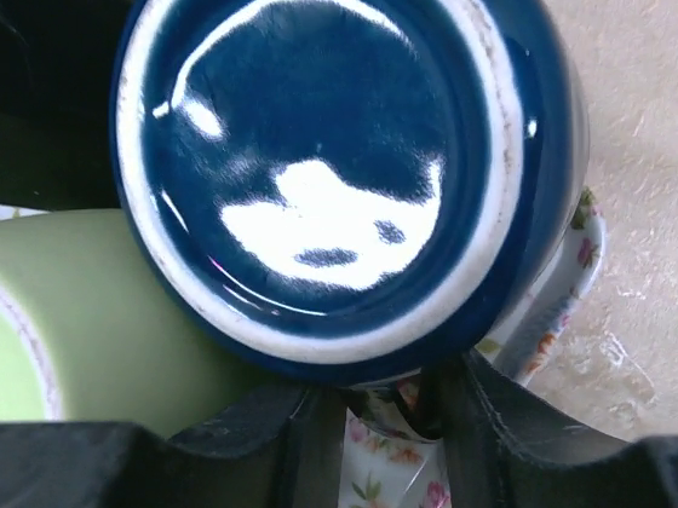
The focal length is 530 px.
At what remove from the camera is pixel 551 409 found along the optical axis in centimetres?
8.4

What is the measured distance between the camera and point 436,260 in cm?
7.8

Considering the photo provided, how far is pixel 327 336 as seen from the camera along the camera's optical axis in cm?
8.5

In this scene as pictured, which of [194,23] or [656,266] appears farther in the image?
[656,266]

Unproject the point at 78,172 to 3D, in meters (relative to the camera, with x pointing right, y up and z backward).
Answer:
(-0.063, 0.020, -0.135)

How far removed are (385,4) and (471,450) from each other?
0.071 metres

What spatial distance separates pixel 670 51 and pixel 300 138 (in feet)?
0.442

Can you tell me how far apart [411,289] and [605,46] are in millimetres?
128

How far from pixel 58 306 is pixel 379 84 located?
0.207 feet

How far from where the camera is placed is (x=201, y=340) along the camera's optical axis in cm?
10.7

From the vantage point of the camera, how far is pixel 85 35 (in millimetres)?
116

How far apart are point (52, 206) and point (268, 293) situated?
0.083 metres

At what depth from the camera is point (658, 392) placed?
0.495ft

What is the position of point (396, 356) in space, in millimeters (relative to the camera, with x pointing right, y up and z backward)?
(9, -16, -84)

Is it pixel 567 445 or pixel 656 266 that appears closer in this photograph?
pixel 567 445

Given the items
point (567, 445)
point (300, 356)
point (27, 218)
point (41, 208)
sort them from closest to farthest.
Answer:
1. point (567, 445)
2. point (300, 356)
3. point (27, 218)
4. point (41, 208)

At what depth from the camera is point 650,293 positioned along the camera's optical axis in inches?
6.00

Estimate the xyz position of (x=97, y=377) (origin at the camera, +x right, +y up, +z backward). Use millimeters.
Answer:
(-39, -20, -90)

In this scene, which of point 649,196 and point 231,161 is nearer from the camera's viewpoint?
point 231,161

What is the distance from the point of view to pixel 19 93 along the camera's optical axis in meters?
0.111

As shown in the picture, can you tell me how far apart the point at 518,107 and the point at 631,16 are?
0.120 meters

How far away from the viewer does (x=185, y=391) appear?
0.102 metres

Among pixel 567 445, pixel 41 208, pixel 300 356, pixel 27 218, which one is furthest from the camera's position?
pixel 41 208
